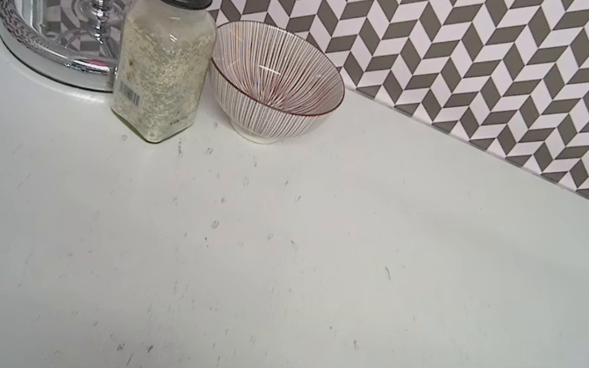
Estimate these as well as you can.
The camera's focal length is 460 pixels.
Which is more close to camera, point <73, 38> or point <479, 170>? Answer: point <73, 38>
Please report the distance between the lens and point <414, 289>. Report lengths in cm. Digits only. Answer: 35.1
Which sits closer to the camera, point <217, 273> or point <404, 181>, in this frame? Answer: point <217, 273>
Point <226, 200> and point <414, 289>: distance (cm)? Digits only. Answer: 15.1
